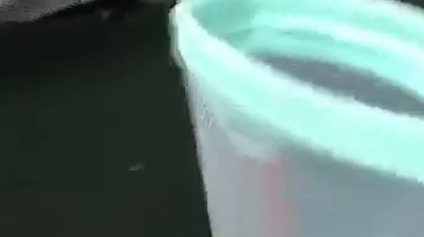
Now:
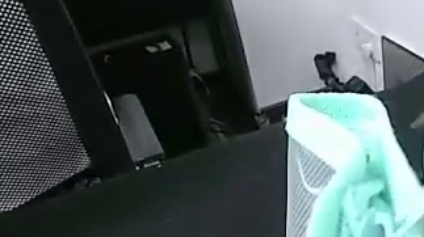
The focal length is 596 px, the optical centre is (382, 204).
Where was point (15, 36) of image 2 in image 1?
out of view
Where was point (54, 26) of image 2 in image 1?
out of view
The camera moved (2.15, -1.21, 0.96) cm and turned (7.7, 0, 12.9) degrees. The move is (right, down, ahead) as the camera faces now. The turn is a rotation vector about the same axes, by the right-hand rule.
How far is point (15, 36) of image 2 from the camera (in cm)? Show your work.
Same point in image 1: out of view, so can't triangulate
Depth by eye ≈ 56.1 cm
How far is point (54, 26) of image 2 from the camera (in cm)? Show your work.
Same point in image 1: out of view, so can't triangulate
Depth by eye ≈ 57.0 cm
